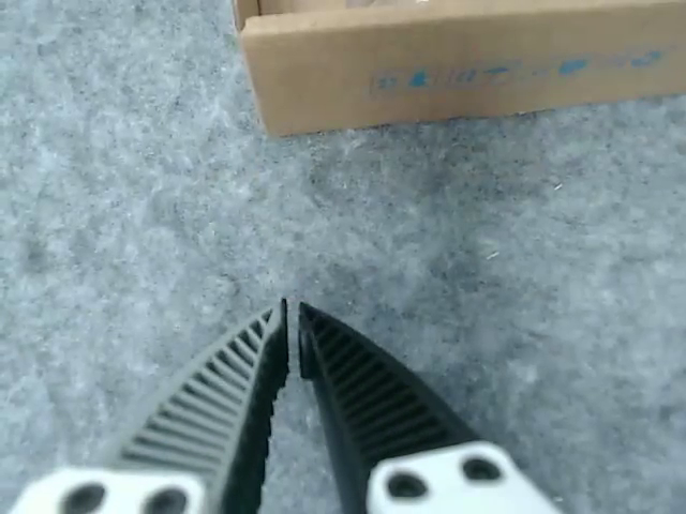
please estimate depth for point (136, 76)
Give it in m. 0.176 meters
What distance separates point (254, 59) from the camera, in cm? 14.0 centimeters
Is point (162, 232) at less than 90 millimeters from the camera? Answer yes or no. no
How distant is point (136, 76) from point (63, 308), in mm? 86 millimeters
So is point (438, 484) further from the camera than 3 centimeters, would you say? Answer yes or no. yes
